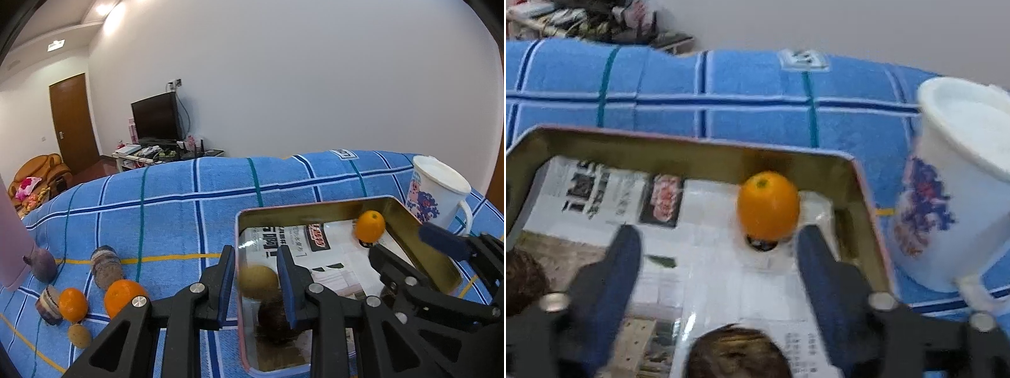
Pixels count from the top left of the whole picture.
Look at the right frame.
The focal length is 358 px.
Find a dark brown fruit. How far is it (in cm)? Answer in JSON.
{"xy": [515, 284], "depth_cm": 13.2}
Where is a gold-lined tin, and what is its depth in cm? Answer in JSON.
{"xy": [669, 141], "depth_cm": 20.5}
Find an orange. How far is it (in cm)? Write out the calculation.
Position in the image: (767, 211)
Edge pixels: (768, 172), (768, 241)
Apparent size = 241 − 172 = 69 px
Real size ≈ 3.6 cm
Distance from the camera = focal length × real size / apparent size = 358 × 3.6 / 69 = 18.7 cm
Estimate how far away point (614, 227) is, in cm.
19.9
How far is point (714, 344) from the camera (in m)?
0.121
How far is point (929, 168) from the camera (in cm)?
14.7
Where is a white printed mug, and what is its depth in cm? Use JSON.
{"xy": [977, 188], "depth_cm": 12.2}
